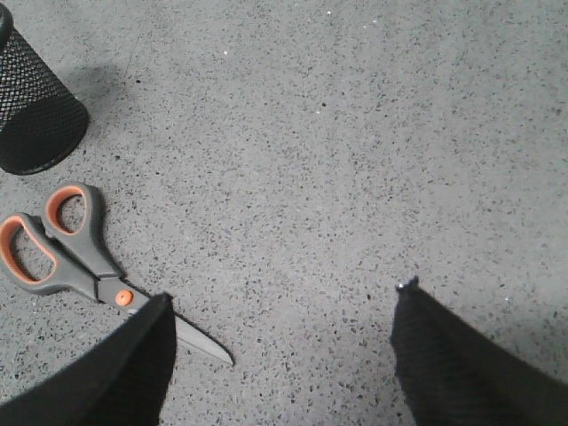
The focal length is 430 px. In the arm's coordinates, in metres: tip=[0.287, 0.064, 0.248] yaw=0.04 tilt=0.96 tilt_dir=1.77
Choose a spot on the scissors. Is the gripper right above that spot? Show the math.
Scissors: at (85, 270)
Going straight down, the gripper lands at: (348, 400)
Gap right in the picture ≈ -0.162 m
Gap up in the picture ≈ 0.088 m
Picture right, in the arm's axes = (cos(yaw), sin(yaw)) = (cos(0.04), sin(0.04)) = (0.999, 0.040)
Picture up, in the arm's axes = (-sin(yaw), cos(yaw)) = (-0.040, 0.999)
Move = gap right · picture right + gap up · picture up = -0.162 · (0.999, 0.040) + 0.088 · (-0.040, 0.999) = (-0.165, 0.081) m
Target = tip + move = (0.287, 0.064) + (-0.165, 0.081) = (0.122, 0.145) m
Distance to move = √((-0.165)² + 0.081²) = 0.184 m
Lined up (within 0.02 m)? 0.184 ≥ 0.02, so no
